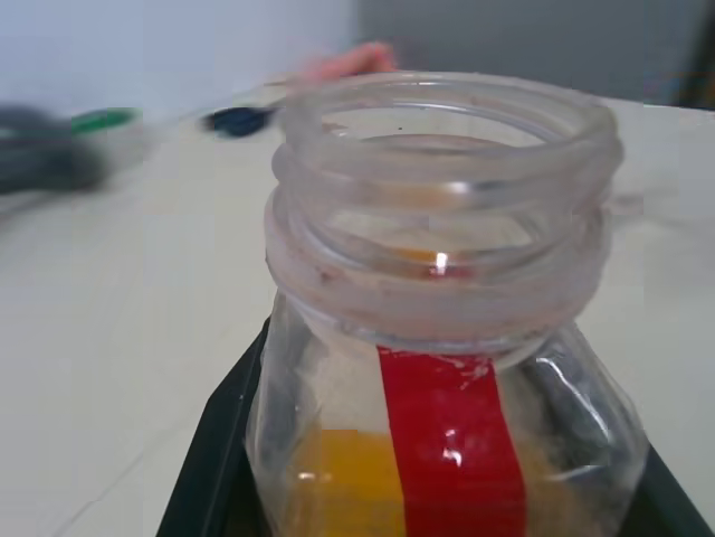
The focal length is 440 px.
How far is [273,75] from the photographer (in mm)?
781

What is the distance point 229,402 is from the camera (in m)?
0.074

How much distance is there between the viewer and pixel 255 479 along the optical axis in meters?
0.066

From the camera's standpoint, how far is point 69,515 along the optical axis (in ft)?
0.629

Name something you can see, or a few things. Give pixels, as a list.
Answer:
- red label strip (453,448)

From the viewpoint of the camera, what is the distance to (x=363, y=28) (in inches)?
35.42

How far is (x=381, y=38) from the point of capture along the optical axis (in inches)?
35.16

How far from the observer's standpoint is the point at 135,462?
0.209 m

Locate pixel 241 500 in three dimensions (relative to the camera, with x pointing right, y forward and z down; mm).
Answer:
(-16, 61, 32)

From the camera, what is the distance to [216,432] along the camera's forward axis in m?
0.067

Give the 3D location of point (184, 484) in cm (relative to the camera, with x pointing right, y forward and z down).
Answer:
(-2.4, 6.0, 3.0)
